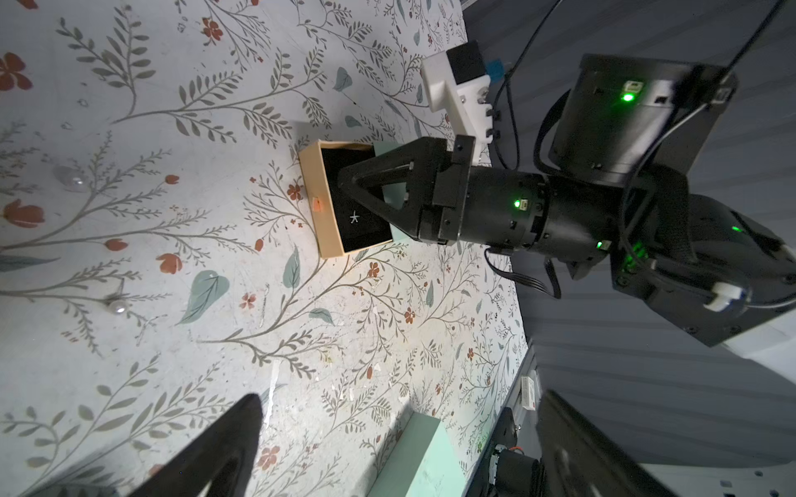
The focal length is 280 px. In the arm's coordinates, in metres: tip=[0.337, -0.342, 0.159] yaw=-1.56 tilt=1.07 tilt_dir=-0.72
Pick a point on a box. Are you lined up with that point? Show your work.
Box: at (349, 230)
Where the gripper would land if lowered straight down: (233, 367)
Gap right in the picture ~ 0.069 m
Gap up in the picture ~ 0.096 m
Picture right, in the arm's axes = (cos(yaw), sin(yaw)) = (cos(-1.56), sin(-1.56)) = (0.011, -1.000)
Picture up, in the arm's axes = (-sin(yaw), cos(yaw)) = (1.000, 0.011)
Move = gap right * picture right + gap up * picture up = 0.069 * (0.011, -1.000) + 0.096 * (1.000, 0.011) = (0.097, -0.068) m
Target = tip + move = (0.337, -0.342) + (0.097, -0.068) = (0.434, -0.410) m
Distance to move = sqrt(0.097**2 + (-0.068)**2) = 0.118 m
Lined up (within 0.02 m)? 0.118 >= 0.02, so no
